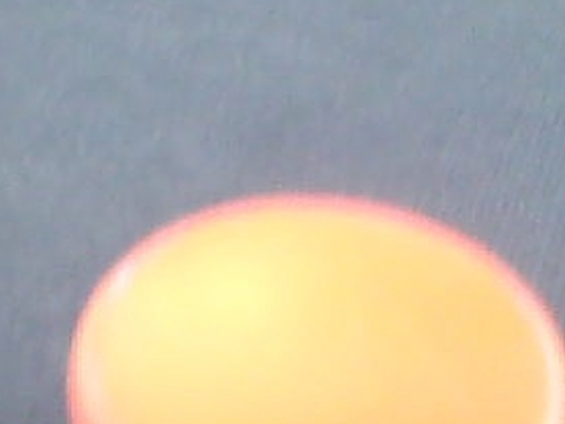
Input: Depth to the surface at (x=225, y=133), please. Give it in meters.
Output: 0.270 m, roughly.
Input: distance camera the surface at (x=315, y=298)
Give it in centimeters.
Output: Around 8.5 cm.
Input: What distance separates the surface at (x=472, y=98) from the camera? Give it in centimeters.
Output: Around 28.7 cm.
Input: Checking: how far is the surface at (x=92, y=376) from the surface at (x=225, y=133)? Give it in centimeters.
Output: My estimate is 19.7 cm.
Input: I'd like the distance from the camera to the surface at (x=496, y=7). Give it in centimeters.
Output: Roughly 33.3 cm from the viewpoint.
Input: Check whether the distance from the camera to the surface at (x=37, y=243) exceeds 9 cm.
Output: Yes
